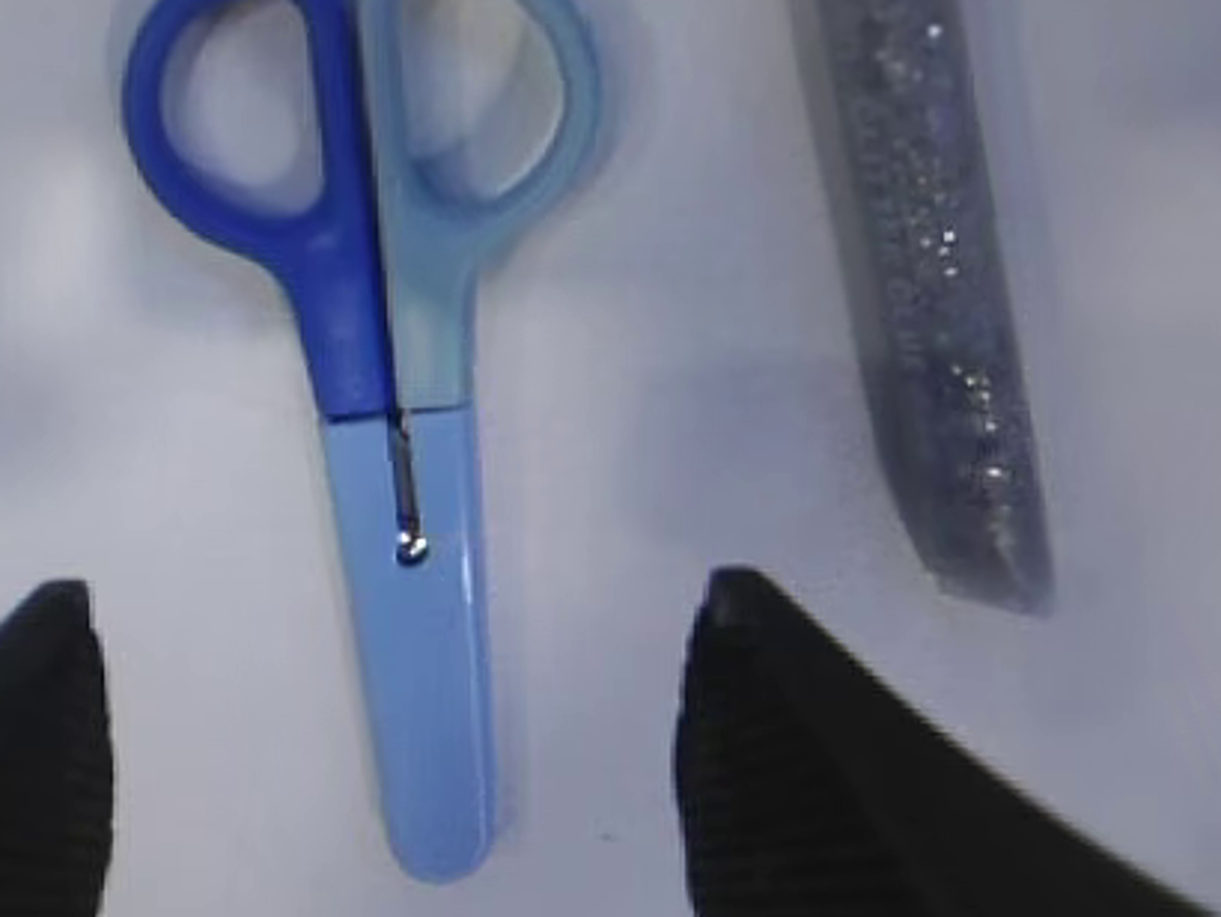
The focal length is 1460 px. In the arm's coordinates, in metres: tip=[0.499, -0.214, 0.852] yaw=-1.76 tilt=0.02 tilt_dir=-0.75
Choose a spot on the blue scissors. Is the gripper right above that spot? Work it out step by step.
Blue scissors: at (382, 367)
Going straight down, the gripper lands at: (374, 342)
Gap right in the image ≈ 0.001 m
Gap up in the image ≈ -0.003 m
Image right, in the arm's axes = (cos(yaw), sin(yaw)) = (cos(-1.76), sin(-1.76)) = (-0.188, -0.982)
Image up, in the arm's axes = (-sin(yaw), cos(yaw)) = (0.982, -0.188)
Move = gap right × image right + gap up × image up = 0.001 × (-0.188, -0.982) + (-0.003) × (0.982, -0.188) = (-0.003, 0.000) m
Target = tip + move = (0.499, -0.214) + (-0.003, 0.000) = (0.496, -0.214) m
Distance to move = √((-0.003)² + 0.000²) = 0.003 m
Lined up (within 0.02 m)? 0.003 < 0.02, so yes
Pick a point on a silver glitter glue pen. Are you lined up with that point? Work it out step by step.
Silver glitter glue pen: at (909, 129)
Going straight down, the gripper lands at: (374, 342)
Gap right in the image ≈ 0.058 m
Gap up in the image ≈ 0.026 m
Image right, in the arm's axes = (cos(yaw), sin(yaw)) = (cos(-1.76), sin(-1.76)) = (-0.188, -0.982)
Image up, in the arm's axes = (-sin(yaw), cos(yaw)) = (0.982, -0.188)
Move = gap right × image right + gap up × image up = 0.058 × (-0.188, -0.982) + 0.026 × (0.982, -0.188) = (0.015, -0.062) m
Target = tip + move = (0.499, -0.214) + (0.015, -0.062) = (0.514, -0.276) m
Distance to move = √(0.015² + (-0.062)²) = 0.064 m
Lined up (within 0.02 m)? 0.064 ≥ 0.02, so no
